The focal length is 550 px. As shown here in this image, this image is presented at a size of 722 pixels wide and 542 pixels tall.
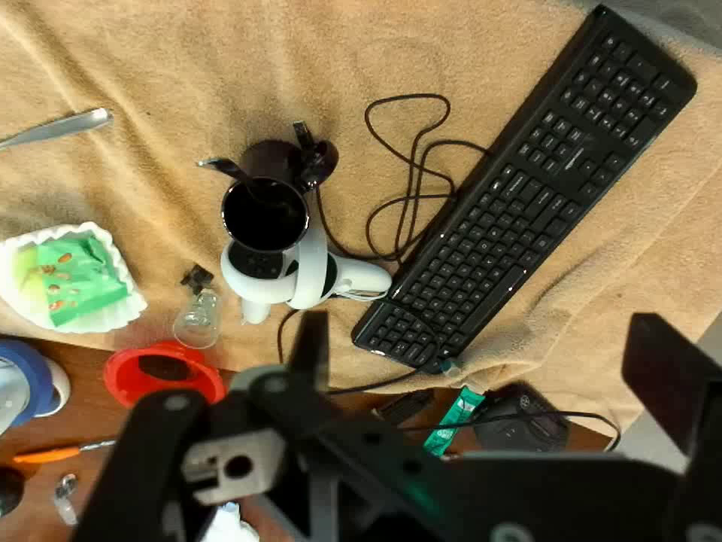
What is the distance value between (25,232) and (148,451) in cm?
63.7

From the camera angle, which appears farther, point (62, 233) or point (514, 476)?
point (62, 233)

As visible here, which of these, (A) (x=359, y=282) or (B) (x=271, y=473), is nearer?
(B) (x=271, y=473)

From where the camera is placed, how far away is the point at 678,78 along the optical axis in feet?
1.728

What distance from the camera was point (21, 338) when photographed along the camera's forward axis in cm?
71.7

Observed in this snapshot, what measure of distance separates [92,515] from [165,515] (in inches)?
0.40

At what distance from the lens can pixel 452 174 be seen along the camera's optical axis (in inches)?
23.50

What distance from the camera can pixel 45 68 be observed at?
21.03 inches

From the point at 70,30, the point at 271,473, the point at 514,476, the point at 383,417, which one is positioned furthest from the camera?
the point at 383,417

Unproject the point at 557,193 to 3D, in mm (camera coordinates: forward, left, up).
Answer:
(593, -213, 84)

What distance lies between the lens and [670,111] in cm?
54.4

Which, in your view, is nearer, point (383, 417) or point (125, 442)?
point (125, 442)

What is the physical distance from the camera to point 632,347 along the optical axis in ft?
0.508

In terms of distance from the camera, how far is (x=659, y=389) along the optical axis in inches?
5.44

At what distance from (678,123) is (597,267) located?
0.181 metres

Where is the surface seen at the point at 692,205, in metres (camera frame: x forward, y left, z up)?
(0.617, -0.374, 0.074)

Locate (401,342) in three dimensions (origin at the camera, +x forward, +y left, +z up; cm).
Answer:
(70.3, -5.3, -9.2)

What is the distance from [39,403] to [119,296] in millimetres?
202

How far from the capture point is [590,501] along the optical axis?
8.5cm

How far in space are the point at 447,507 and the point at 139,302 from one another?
63.2 centimetres

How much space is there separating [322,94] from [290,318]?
27.9 cm

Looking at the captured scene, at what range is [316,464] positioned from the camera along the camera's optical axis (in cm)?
9.3

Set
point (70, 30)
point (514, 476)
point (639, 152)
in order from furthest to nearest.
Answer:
1. point (639, 152)
2. point (70, 30)
3. point (514, 476)
